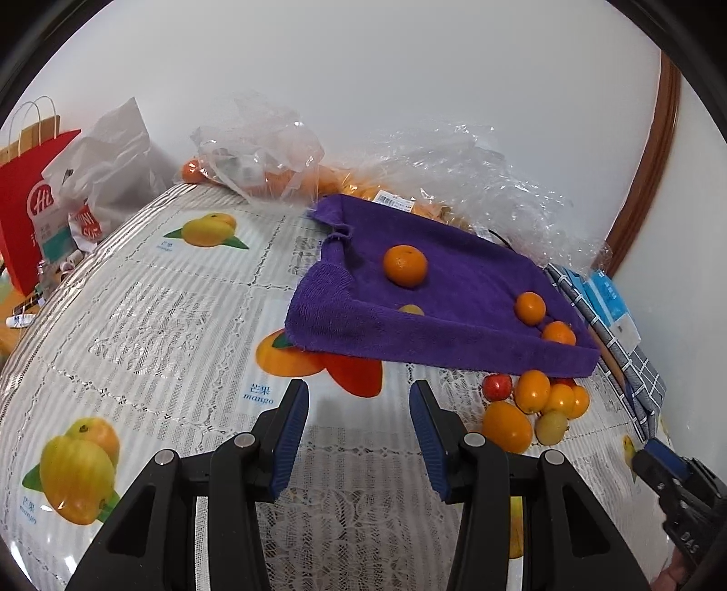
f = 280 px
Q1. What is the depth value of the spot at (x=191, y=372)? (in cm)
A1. Around 13.7 cm.

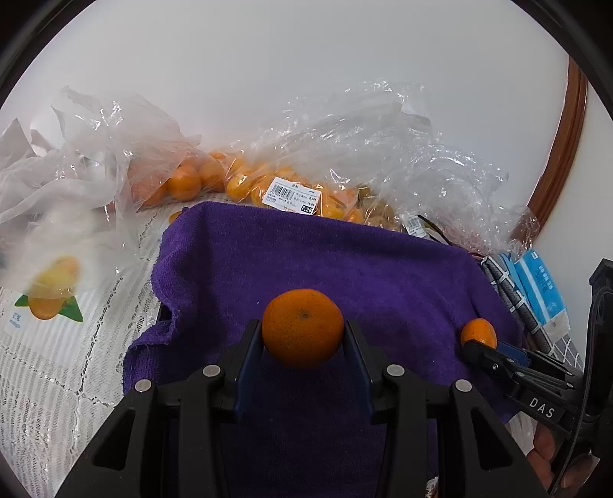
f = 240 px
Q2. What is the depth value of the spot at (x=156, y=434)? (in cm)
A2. Around 4.9 cm.

